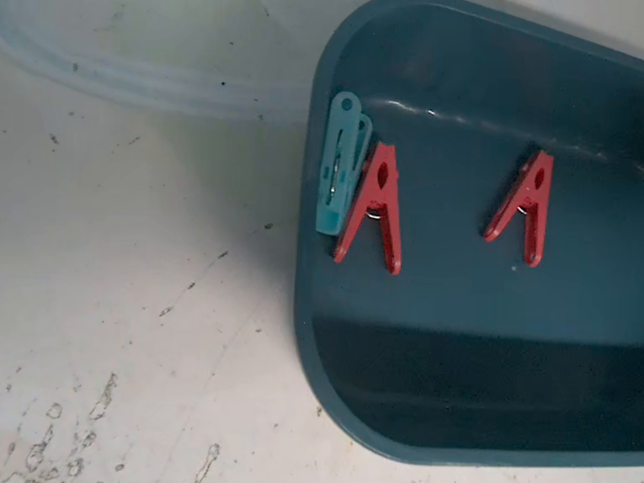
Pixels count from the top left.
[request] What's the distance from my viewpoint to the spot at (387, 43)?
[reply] approx. 235 mm
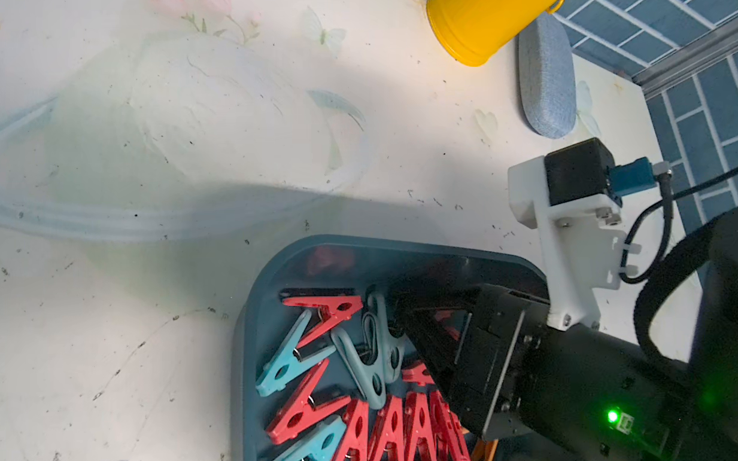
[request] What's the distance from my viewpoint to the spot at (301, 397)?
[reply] approx. 238 mm
